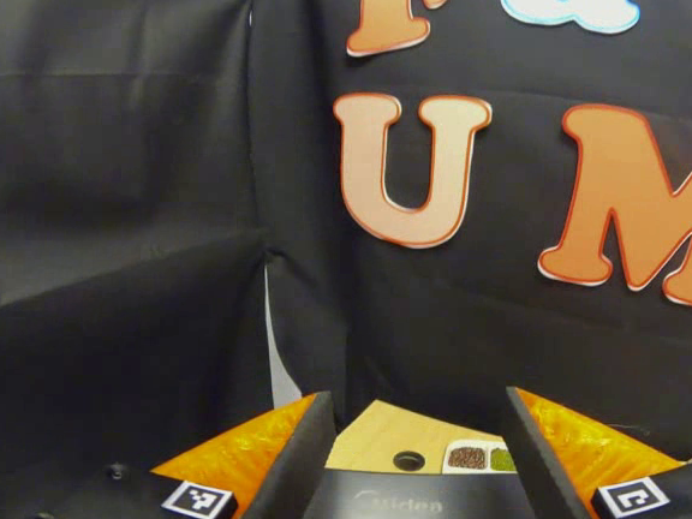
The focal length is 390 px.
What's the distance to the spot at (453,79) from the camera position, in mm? 565 mm
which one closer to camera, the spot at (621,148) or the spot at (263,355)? The spot at (621,148)
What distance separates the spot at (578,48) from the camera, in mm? 424 mm
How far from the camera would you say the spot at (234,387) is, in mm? 1051 mm
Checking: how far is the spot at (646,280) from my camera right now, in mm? 437 mm
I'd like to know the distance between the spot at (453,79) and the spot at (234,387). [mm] 1046 mm
